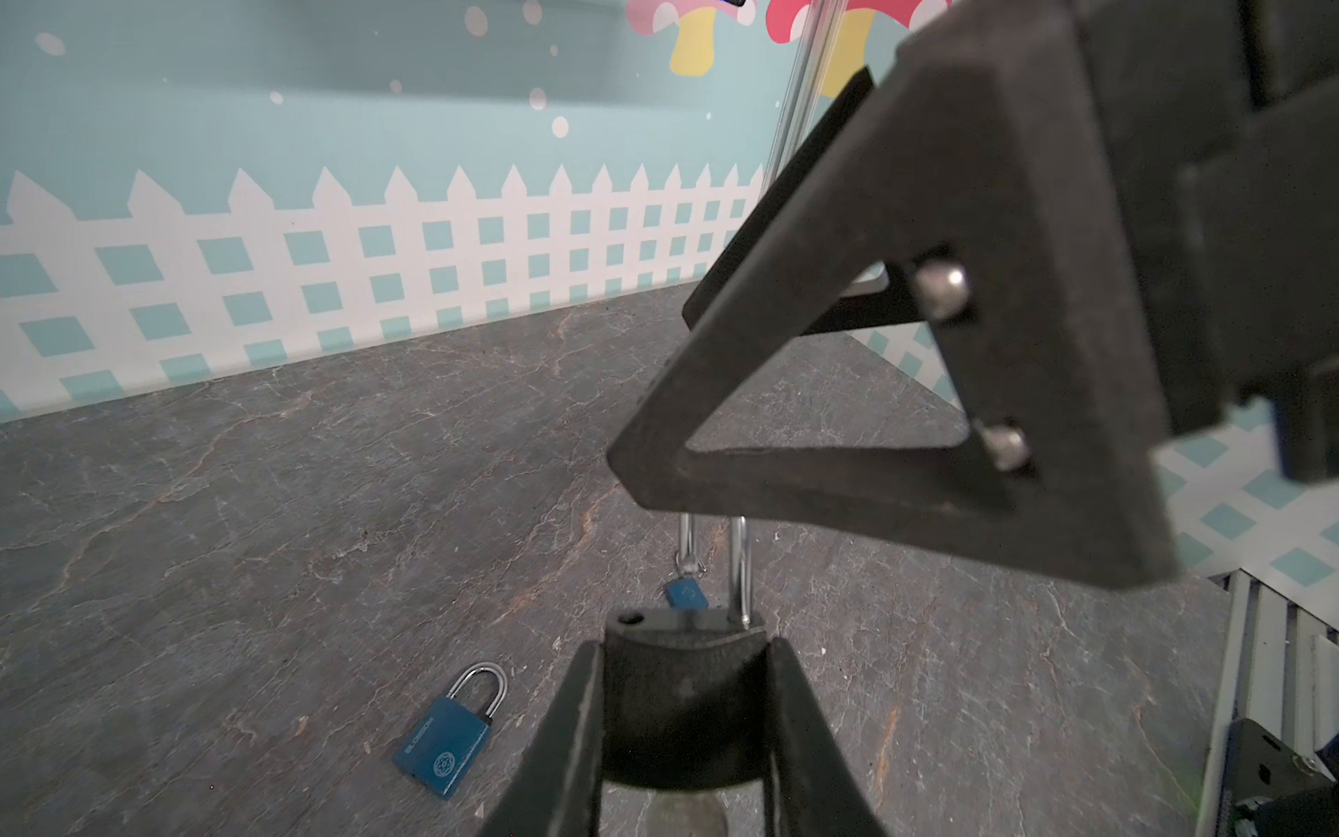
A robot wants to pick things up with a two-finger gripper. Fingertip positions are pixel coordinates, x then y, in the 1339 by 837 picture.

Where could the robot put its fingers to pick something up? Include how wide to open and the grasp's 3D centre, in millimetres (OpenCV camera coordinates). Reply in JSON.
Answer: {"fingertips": [[418, 693], [504, 751]], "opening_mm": 62, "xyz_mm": [-128, 175, 275]}

